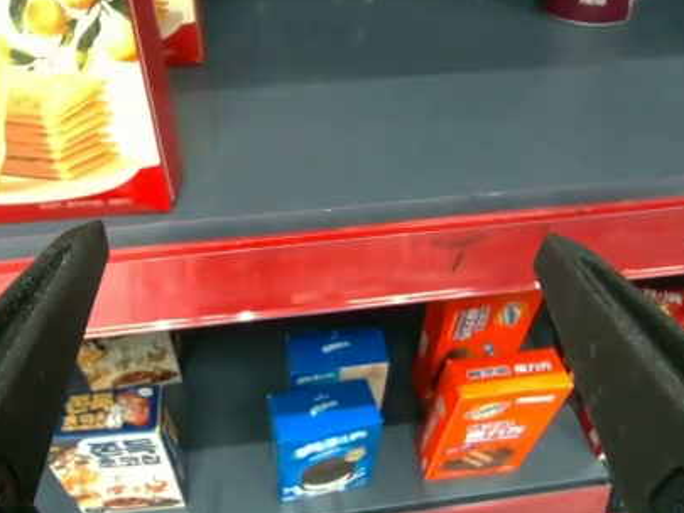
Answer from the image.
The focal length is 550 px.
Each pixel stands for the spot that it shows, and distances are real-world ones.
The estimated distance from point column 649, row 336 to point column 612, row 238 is 200 mm.
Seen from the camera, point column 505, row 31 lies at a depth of 404 mm.
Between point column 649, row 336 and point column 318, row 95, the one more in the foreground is point column 649, row 336.
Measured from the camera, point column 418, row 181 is 272 mm away.
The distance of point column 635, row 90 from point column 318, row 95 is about 191 mm.
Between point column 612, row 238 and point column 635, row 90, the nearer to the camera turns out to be point column 612, row 238.
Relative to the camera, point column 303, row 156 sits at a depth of 279 mm.
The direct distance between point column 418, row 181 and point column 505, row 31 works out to 195 mm.
